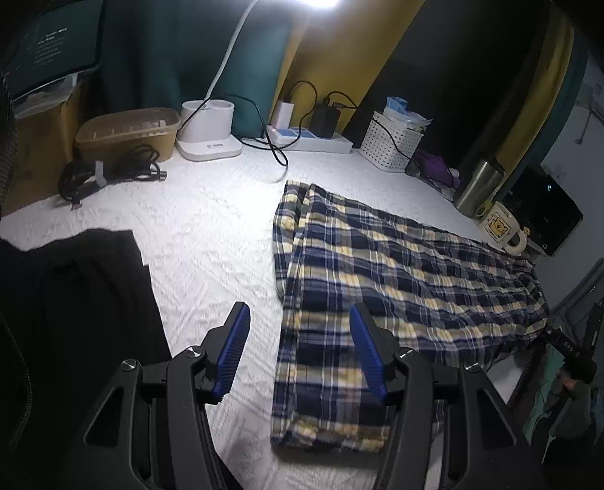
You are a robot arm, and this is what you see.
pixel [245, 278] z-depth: 0.196m
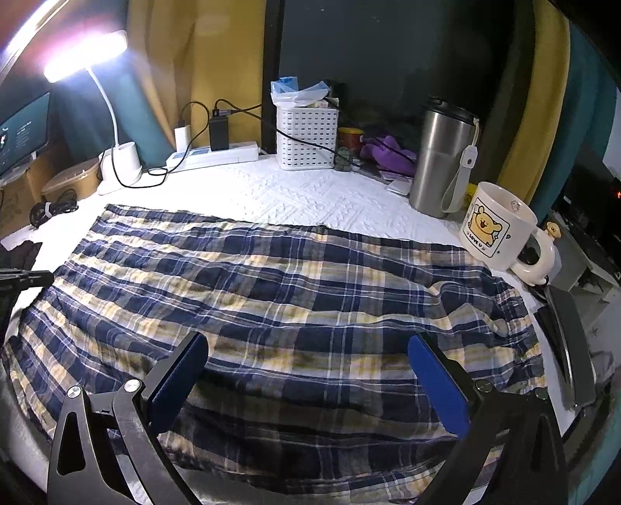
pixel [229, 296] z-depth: 0.168m
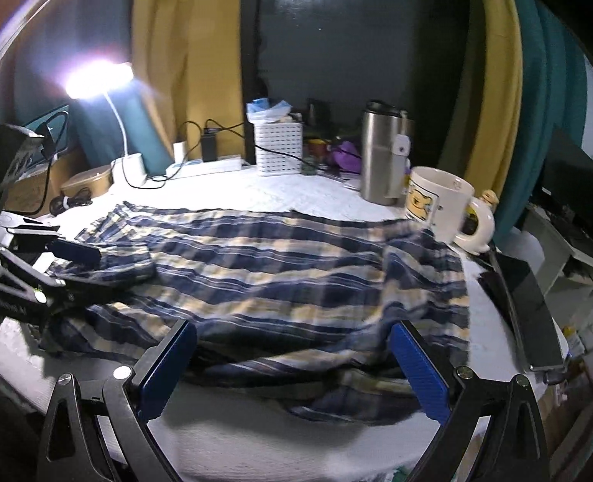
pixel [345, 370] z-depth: 0.110m
